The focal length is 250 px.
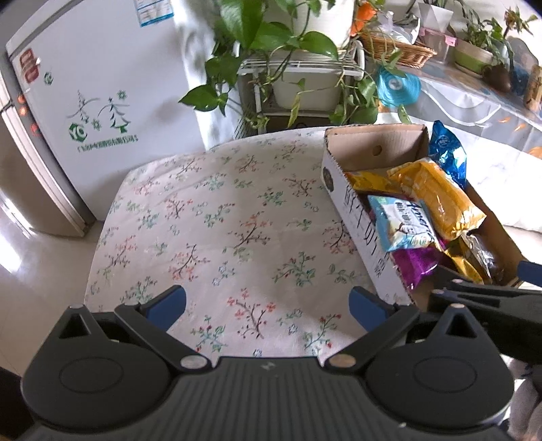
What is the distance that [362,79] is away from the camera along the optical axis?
35.4 cm

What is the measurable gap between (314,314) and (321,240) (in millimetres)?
98

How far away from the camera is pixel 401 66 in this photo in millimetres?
423

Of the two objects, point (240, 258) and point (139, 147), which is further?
point (139, 147)

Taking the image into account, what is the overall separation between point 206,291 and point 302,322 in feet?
0.371

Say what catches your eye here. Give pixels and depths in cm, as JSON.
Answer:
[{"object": "cardboard box", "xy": [356, 210], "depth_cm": 27.2}, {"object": "yellow bag", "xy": [440, 193], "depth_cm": 23.2}, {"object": "white rack", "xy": [298, 68], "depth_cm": 35.4}, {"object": "white freezer", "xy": [95, 95], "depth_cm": 37.2}, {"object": "floral-covered table", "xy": [220, 221], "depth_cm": 34.7}]

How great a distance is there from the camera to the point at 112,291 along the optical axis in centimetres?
28.4

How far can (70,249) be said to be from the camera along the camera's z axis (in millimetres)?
708

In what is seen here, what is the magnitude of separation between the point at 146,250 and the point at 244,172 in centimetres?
20.5

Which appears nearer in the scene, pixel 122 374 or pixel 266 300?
pixel 122 374

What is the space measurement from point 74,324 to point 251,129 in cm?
73.0

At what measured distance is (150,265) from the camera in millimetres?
307

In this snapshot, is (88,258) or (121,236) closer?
(121,236)

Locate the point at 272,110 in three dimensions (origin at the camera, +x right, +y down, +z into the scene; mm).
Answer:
(13, -335, 668)

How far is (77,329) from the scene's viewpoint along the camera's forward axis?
2.68 inches

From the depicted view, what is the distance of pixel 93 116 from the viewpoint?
0.412 meters

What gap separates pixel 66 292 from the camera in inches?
23.69

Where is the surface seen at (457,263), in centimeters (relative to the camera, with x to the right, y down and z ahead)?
(20.1, 3.7, 21.0)
